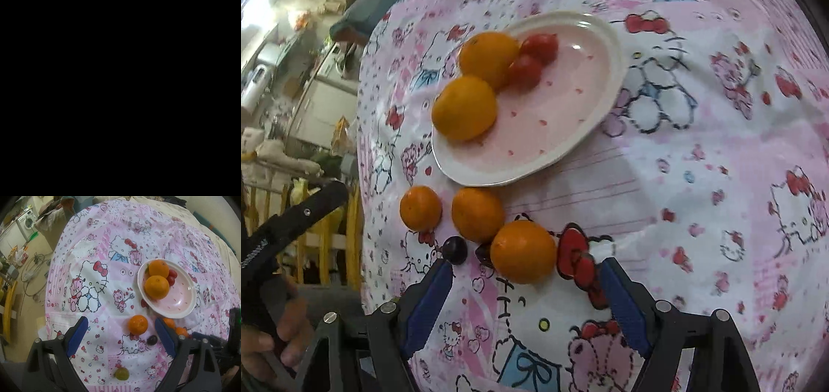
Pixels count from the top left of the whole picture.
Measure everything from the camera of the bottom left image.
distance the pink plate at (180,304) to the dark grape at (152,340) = 134 millimeters
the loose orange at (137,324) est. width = 43 millimeters
